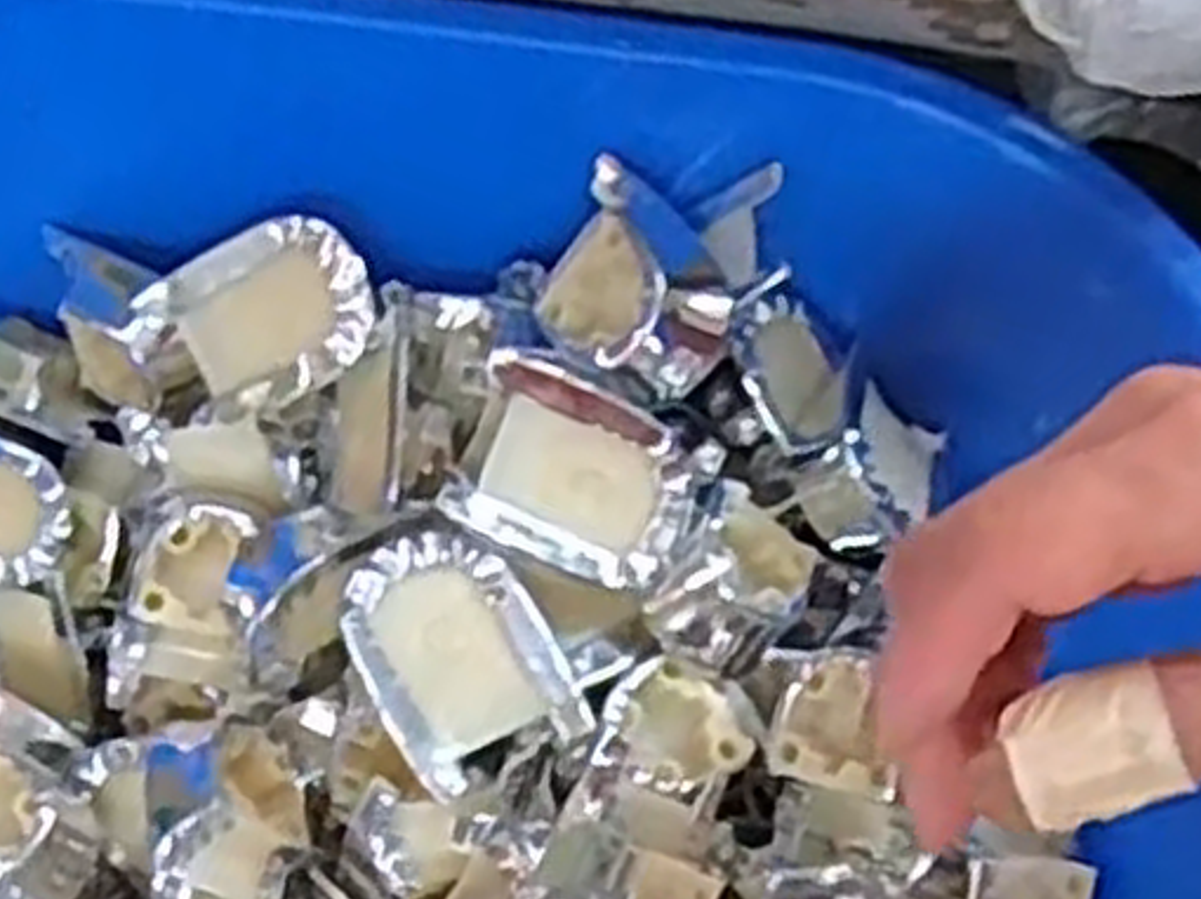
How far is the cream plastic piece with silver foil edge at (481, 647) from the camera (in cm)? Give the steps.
Edge pixels: (355, 566), (467, 790)
Actual size ~ 5.2 cm
Apparent size = sqrt((467 - 355)**2 + (790 - 566)**2) = 250 px
Focal length ~ 1710 px
Depth = focal length * actual size / apparent size = 1710 * 5.2 / 250 = 35.6 cm
